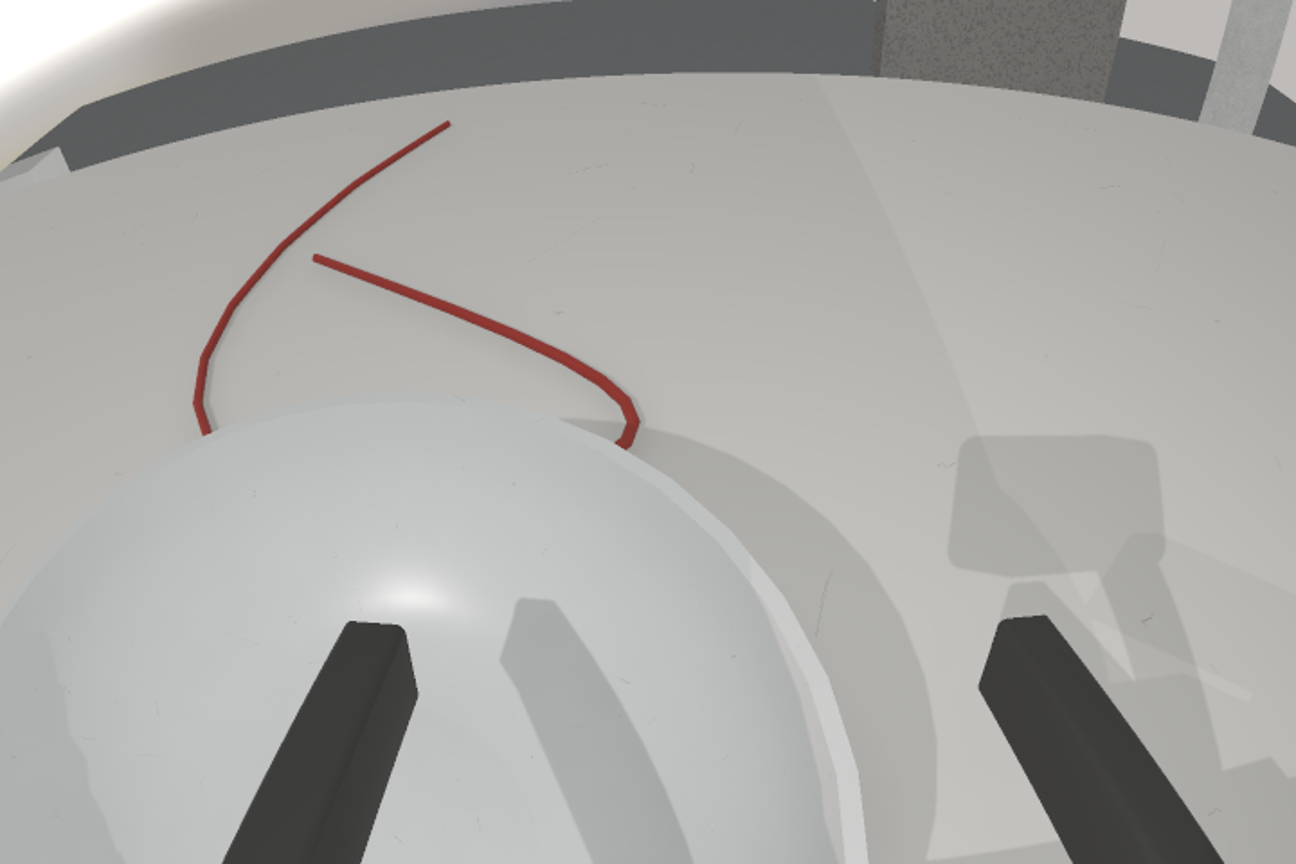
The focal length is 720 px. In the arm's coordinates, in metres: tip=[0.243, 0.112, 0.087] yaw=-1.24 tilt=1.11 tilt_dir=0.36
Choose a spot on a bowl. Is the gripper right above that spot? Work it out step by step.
Bowl: pixel (513, 614)
Where the gripper would land if it went straight down: (708, 701)
Offset right in the image ≈ -0.037 m
Offset up in the image ≈ 0.024 m
Image right, in the arm's axes = (cos(yaw), sin(yaw)) = (cos(-1.24), sin(-1.24)) = (0.325, -0.946)
Image up, in the arm's axes = (-sin(yaw), cos(yaw)) = (0.946, 0.325)
Move = offset right × image right + offset up × image up = -0.037 × (0.325, -0.946) + 0.024 × (0.946, 0.325) = (0.011, 0.043) m
Target = tip + move = (0.243, 0.112) + (0.011, 0.043) = (0.254, 0.155) m
Distance to move = √(0.011² + 0.043²) = 0.044 m
Lined up (within 0.02 m)? 0.044 ≥ 0.02, so no
